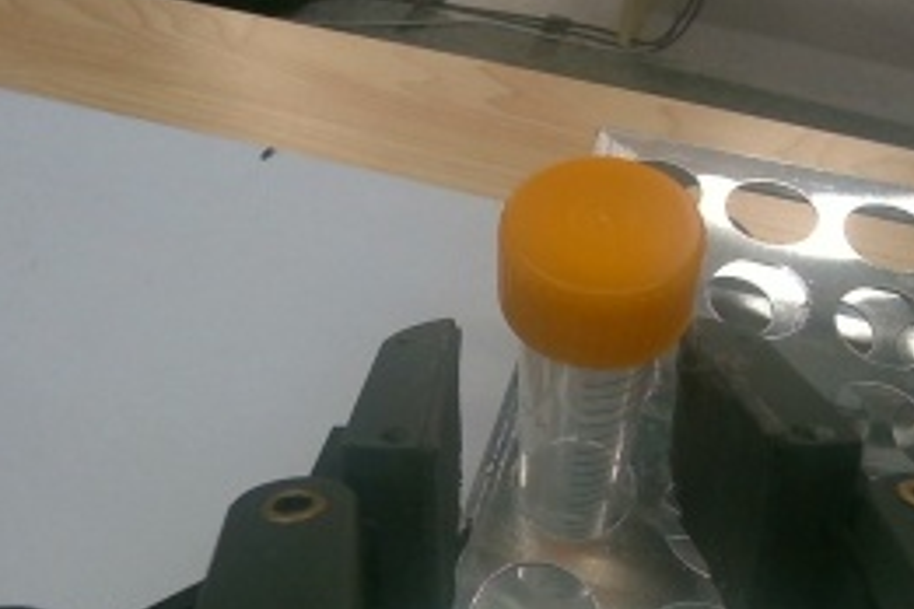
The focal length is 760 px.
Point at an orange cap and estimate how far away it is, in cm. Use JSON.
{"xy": [600, 225], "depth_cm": 7.6}
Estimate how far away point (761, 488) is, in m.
0.073
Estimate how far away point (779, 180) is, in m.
0.159
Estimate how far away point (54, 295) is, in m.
0.233
